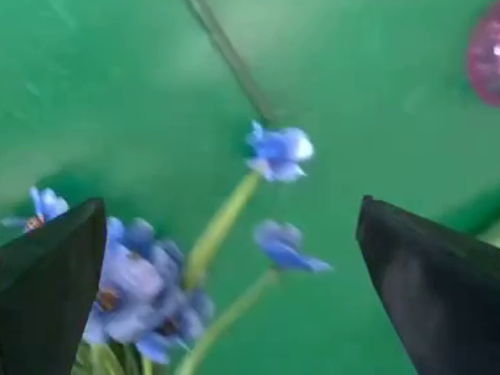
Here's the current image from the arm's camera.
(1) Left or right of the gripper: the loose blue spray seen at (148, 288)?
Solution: From what I can see, left.
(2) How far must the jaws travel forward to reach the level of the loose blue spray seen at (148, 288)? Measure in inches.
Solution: Something like 1.0 in.
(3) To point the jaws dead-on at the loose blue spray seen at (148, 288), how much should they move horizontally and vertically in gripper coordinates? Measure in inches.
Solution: Go 1.1 in to the left and 1.7 in down.
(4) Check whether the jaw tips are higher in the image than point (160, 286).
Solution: Yes.
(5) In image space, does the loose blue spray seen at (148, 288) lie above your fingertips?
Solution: No.
